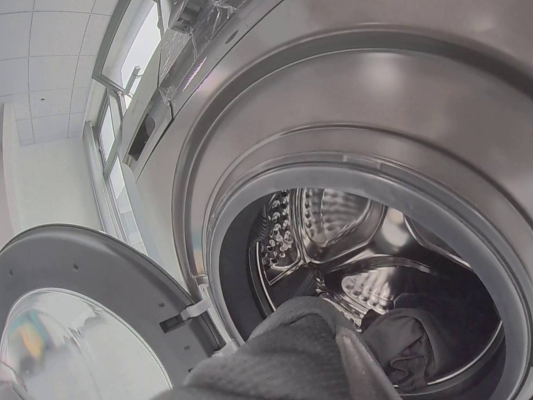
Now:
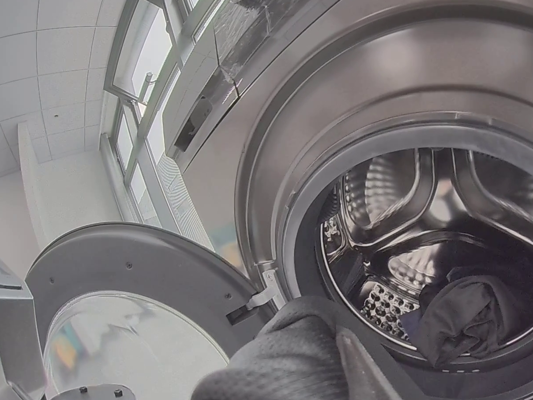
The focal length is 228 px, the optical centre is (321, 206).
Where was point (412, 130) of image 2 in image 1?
[305, 169]
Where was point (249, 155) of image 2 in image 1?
[182, 174]
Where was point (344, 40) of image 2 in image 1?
[250, 72]
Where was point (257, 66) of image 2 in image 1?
[185, 91]
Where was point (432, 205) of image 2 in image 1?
[382, 231]
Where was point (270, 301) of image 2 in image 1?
[205, 313]
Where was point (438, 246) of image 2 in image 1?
[394, 269]
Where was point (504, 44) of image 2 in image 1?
[403, 76]
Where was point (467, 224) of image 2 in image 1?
[418, 252]
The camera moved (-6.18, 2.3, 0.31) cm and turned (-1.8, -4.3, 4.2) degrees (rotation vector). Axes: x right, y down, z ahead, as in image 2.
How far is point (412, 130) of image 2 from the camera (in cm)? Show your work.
In image 1: (305, 169)
Lens distortion: too large to triangulate
Estimated depth: about 14.1 cm
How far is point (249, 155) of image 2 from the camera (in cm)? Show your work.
In image 1: (182, 174)
Lens distortion: too large to triangulate
Estimated depth: about 23.1 cm
